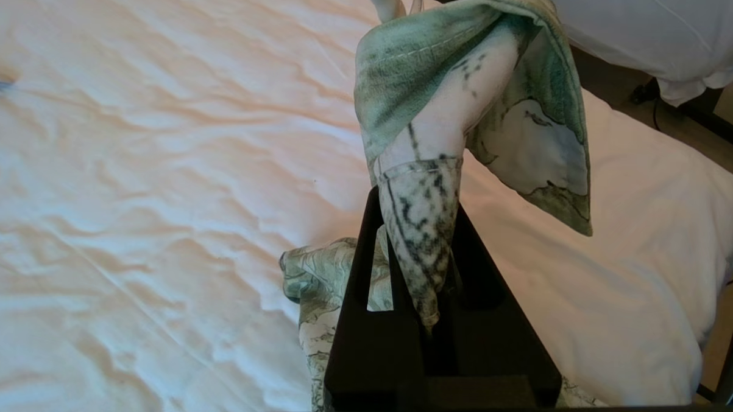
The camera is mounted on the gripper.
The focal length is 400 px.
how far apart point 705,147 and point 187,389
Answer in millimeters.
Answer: 1655 millimeters.
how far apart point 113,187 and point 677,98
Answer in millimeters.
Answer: 1254 millimeters.
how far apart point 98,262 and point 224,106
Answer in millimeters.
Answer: 231 millimeters.
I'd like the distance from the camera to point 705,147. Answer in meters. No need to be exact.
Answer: 1.30 meters.
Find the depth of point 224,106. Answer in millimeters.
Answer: 508 millimeters.
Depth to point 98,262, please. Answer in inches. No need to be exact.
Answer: 16 inches.
